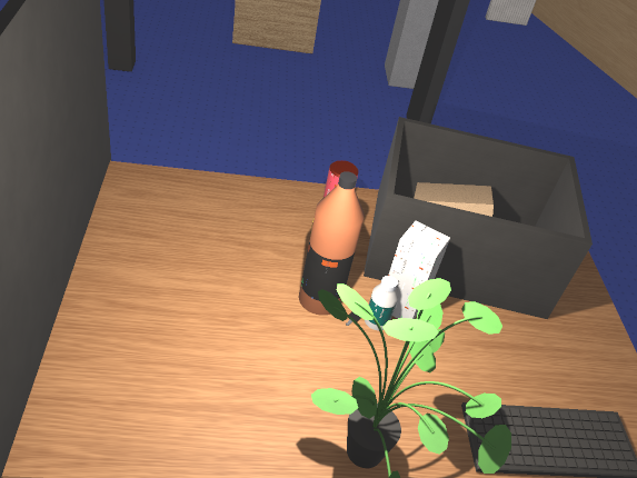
| depth reading for the bottle at pixel (x=331, y=244) (cm) | 118 |
| est. distance the bottle at pixel (x=331, y=244) to the box at pixel (x=416, y=264) (cm) | 17 |
| farther target (the point at (x=629, y=261), the box at pixel (x=416, y=264)) | point at (x=629, y=261) |
| camera range to the point at (x=440, y=218) (cm) | 127 |
| the point at (x=497, y=257) or the point at (x=20, y=192) farther away | point at (x=497, y=257) |
| Distance (the point at (x=20, y=192), the point at (x=411, y=206)) (cm) | 68 |
| the point at (x=411, y=206) z distance from camera (cm) | 126 |
